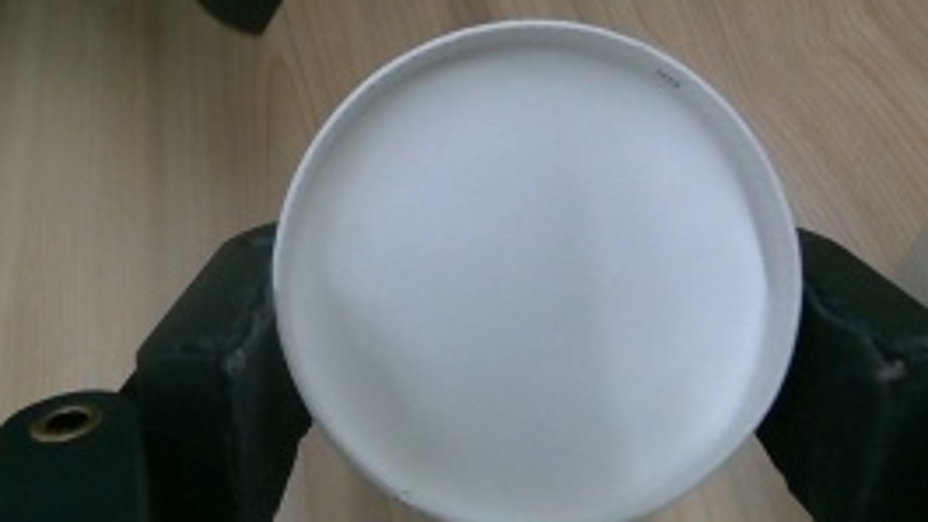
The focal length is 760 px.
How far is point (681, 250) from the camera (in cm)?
8.2
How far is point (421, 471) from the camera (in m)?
0.078
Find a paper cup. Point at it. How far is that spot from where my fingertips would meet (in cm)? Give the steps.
Where the fingertips would meet: at (520, 292), depth ≈ 11.2 cm
Paper cup: at (541, 278), depth ≈ 8.1 cm
Forward = object depth - fingertip depth = 8.1 - 11.2 = -3.1 cm
Right of the fingertips ≈ 0.0 cm
Down from the fingertips ≈ -0.4 cm
Total distance = √(forward² + right² + down²) = √((-3.1)² + 0.0² + (-0.4)²) = 3.1 cm
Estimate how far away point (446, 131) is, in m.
0.084
